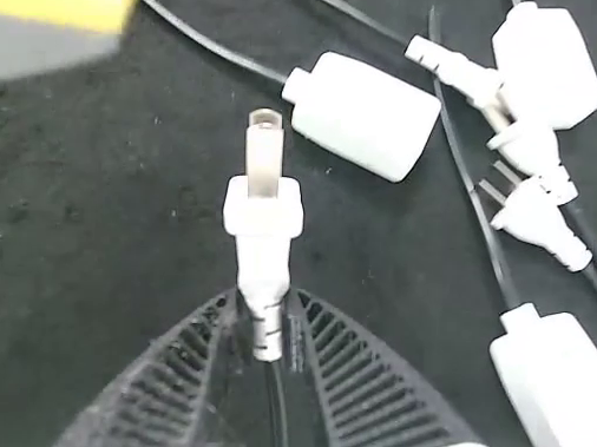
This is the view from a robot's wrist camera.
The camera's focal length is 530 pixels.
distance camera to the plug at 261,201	11.5 centimetres.
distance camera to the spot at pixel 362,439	8.4 centimetres.
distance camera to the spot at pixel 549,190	21.0 centimetres.
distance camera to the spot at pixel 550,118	21.2 centimetres.
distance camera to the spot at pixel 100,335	17.2 centimetres.
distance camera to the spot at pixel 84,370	16.8 centimetres.
